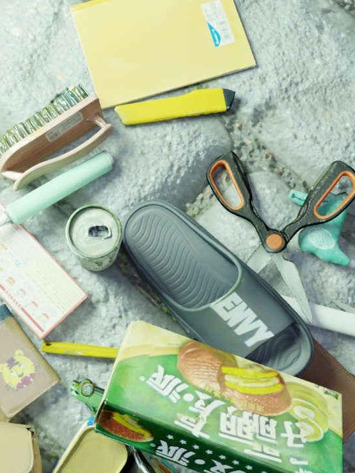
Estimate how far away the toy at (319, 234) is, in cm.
73.3
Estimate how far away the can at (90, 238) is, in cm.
66.7
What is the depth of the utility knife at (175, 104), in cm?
75.6
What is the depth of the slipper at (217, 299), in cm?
67.4
